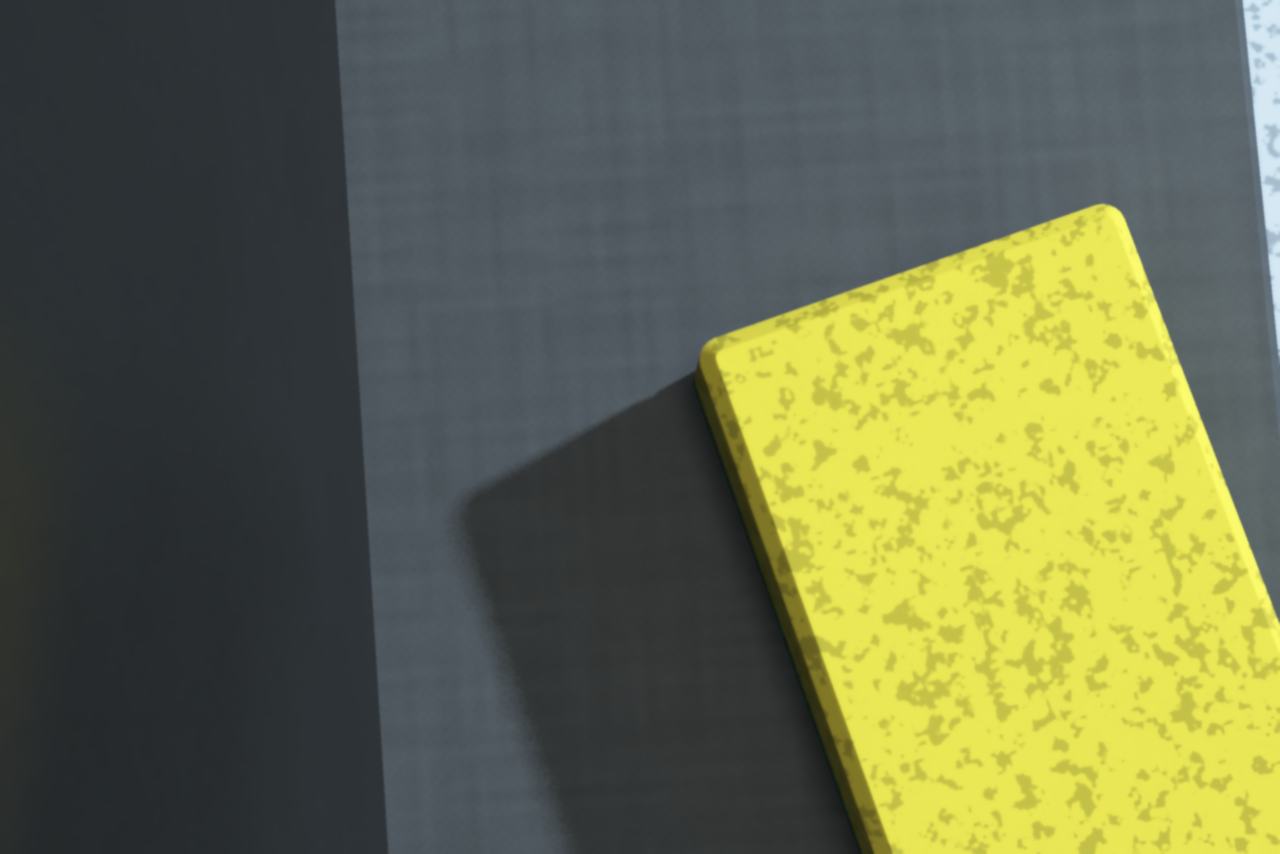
Prompt: Checking: how far is the spot at pixel (786, 659) from my camera right now?
Response: 22.9 cm

Prompt: is the spot at pixel (258, 558) more distant from the lens than the spot at pixel (912, 841)
Return a boolean.
Response: false

Prompt: What's the camera's distance to the spot at pixel (1216, 541)?
Response: 20.0 cm

Prompt: How long would a straight line from the spot at pixel (822, 156) to the spot at pixel (1216, 541) be?
Response: 7.9 cm

